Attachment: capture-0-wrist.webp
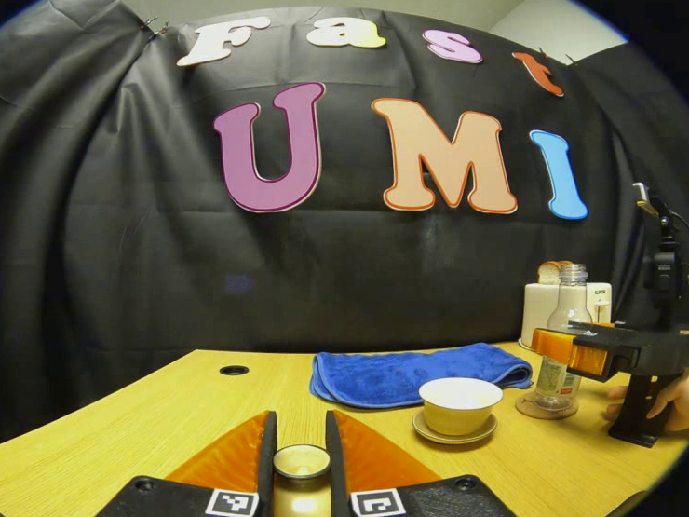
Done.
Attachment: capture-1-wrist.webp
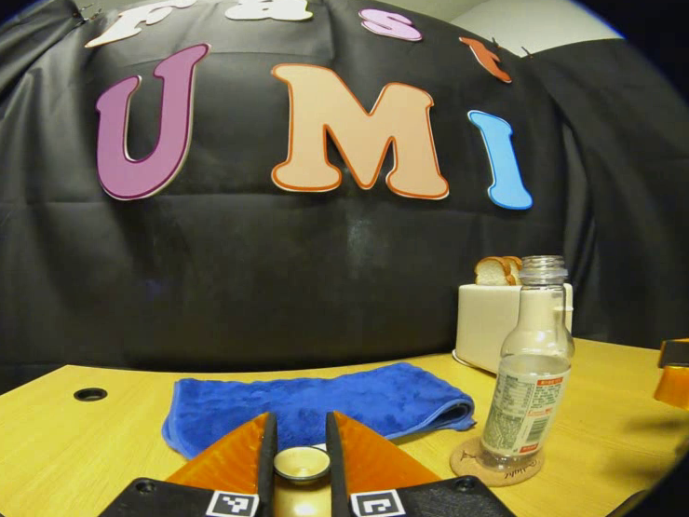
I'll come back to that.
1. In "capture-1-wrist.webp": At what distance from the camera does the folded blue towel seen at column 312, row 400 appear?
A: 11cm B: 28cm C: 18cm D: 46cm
B
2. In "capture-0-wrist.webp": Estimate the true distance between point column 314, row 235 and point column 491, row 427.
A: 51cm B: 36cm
A
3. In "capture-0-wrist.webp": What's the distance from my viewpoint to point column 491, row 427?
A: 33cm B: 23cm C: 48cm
B
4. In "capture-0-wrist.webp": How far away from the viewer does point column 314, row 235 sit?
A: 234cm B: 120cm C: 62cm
C
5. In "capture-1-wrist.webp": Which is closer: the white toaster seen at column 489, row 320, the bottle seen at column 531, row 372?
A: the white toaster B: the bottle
B
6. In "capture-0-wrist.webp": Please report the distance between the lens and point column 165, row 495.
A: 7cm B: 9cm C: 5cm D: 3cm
C
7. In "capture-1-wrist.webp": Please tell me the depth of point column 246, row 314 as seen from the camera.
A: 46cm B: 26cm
A
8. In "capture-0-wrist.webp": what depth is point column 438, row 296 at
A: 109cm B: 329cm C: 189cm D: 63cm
D
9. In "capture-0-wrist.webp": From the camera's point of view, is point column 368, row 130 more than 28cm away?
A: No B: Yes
B
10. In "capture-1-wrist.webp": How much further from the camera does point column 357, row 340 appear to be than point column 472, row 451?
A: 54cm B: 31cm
B
